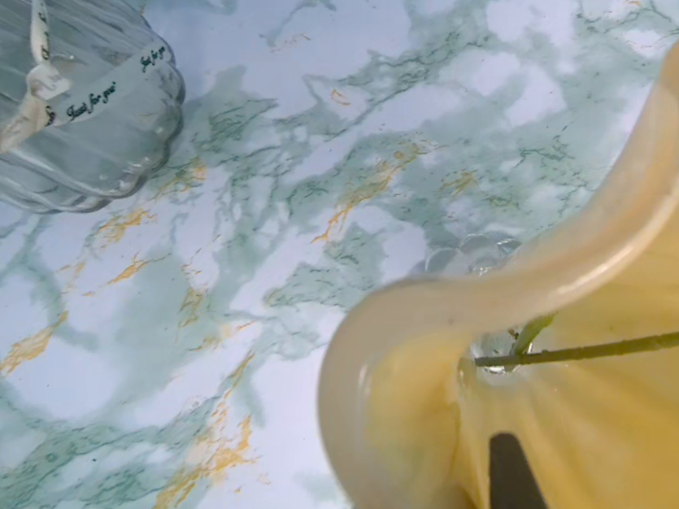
What's the depth to pixel (109,405)? Roughly is fine. Tell me briefly.

The camera is 12 inches from pixel (109,405).

What's the distance from my viewpoint to pixel (330,320)? Roughly is fine. Tell me briefly.

12 inches.

As seen in the photo, which lies farther from the camera: pixel (349,472) or pixel (250,11)? Tell me briefly.

Pixel (250,11) is farther.

Give me the range from the camera to pixel (239,493). Roughly is fine. Tell me briefly.

Approximately 12 inches.

What's the depth to pixel (205,304)? Roughly is fine. Tell me briefly.

Its depth is about 12 inches.

